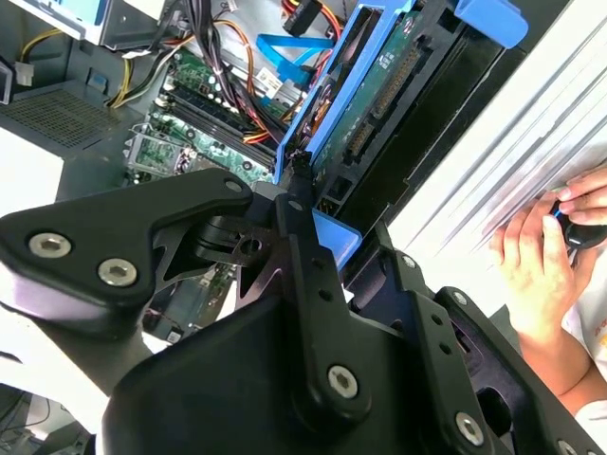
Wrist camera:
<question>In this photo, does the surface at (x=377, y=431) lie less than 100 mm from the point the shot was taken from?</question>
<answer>yes</answer>
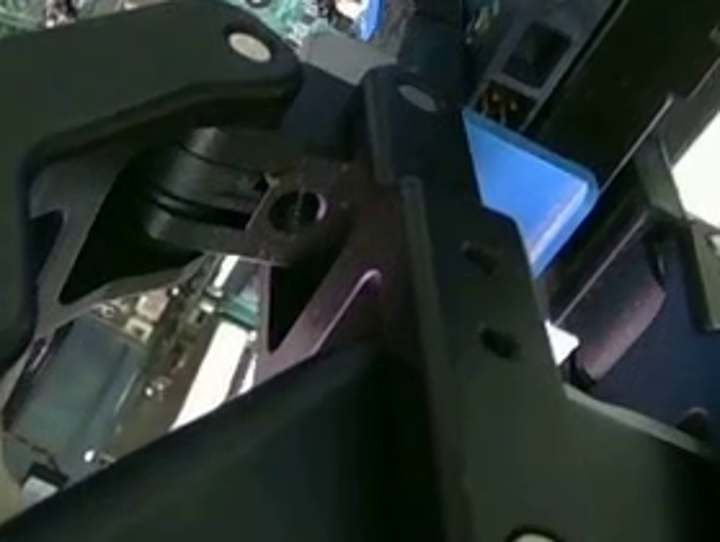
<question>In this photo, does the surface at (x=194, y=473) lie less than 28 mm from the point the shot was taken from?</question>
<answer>no</answer>
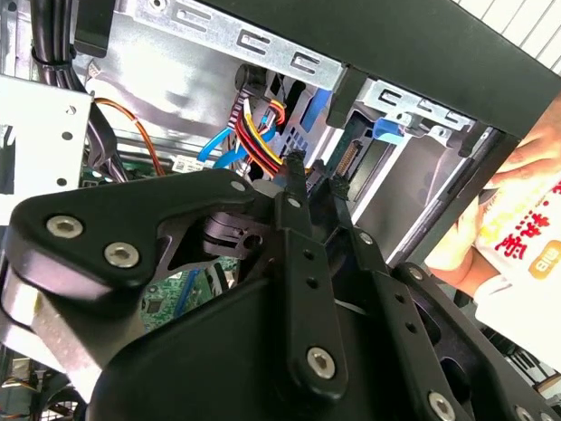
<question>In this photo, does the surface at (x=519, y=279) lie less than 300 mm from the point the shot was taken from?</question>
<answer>no</answer>
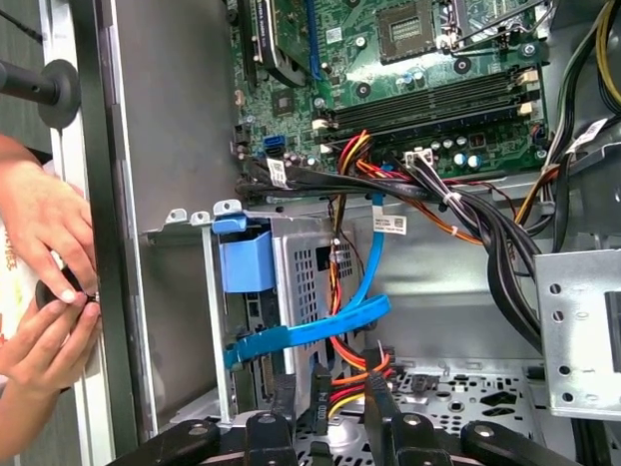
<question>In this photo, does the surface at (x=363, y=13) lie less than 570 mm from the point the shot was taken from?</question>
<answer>yes</answer>
